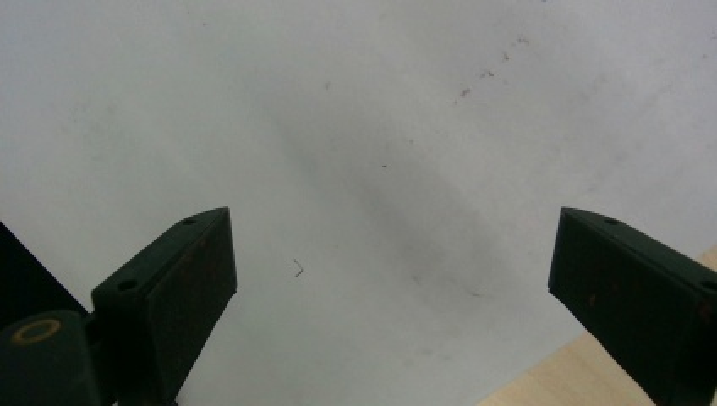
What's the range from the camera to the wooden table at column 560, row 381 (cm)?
about 19.1cm
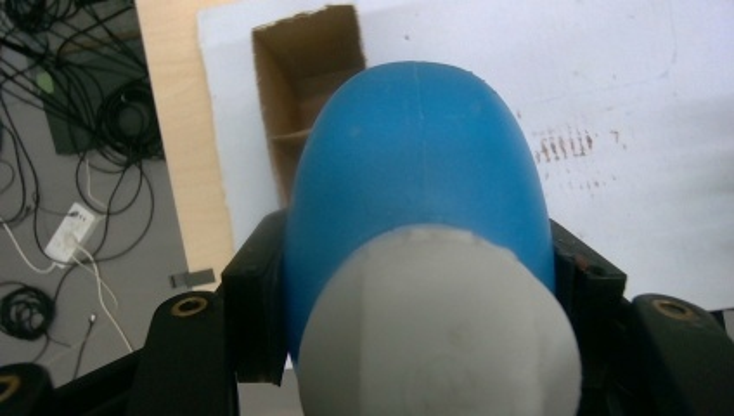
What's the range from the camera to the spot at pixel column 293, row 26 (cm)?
about 34.9cm
